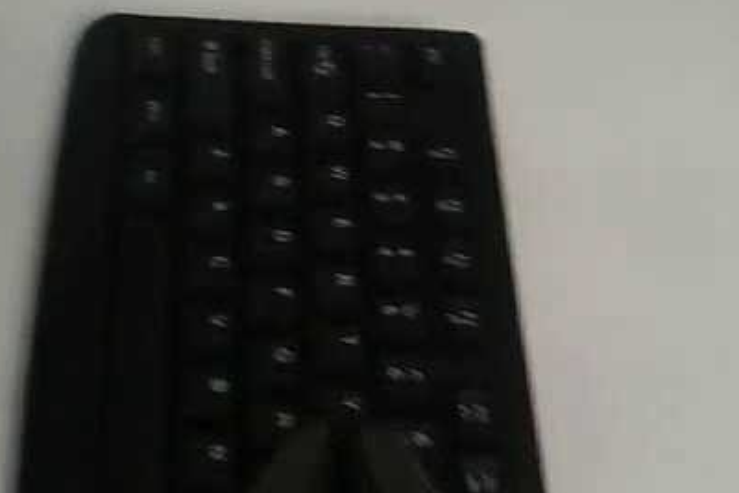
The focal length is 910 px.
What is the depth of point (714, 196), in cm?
32.7
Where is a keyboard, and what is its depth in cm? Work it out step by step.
Location: (276, 246)
Edges: (31, 348), (512, 279)
Span in the image = √((512 − 31)² + (348 − 279)²) = 486 px
Physical span ≈ 14.5 cm
Distance = focal length × physical span ÷ span in the image = 910 × 14.5 ÷ 486 = 27.2 cm
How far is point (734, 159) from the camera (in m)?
0.334
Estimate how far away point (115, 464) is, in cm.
24.5
